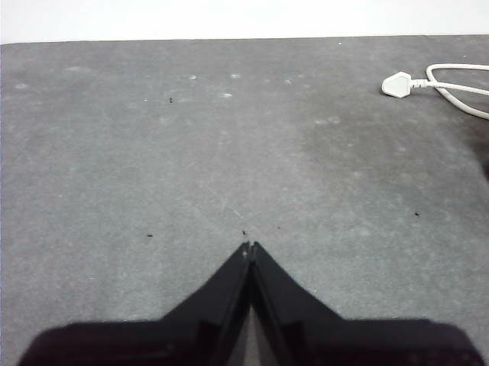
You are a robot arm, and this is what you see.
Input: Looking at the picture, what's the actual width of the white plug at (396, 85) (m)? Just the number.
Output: 0.035
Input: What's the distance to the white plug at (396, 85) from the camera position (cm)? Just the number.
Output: 46.8
